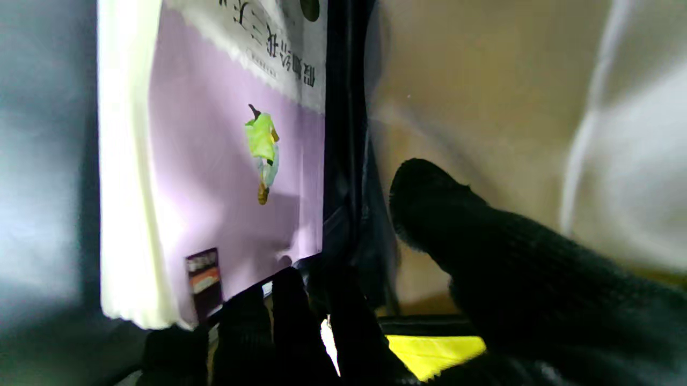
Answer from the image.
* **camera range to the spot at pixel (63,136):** 4.2 inches
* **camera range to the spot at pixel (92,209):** 4.6 inches
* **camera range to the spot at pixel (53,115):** 4.1 inches
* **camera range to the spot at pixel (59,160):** 4.2 inches
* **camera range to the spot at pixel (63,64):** 4.1 inches
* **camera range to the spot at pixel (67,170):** 4.3 inches
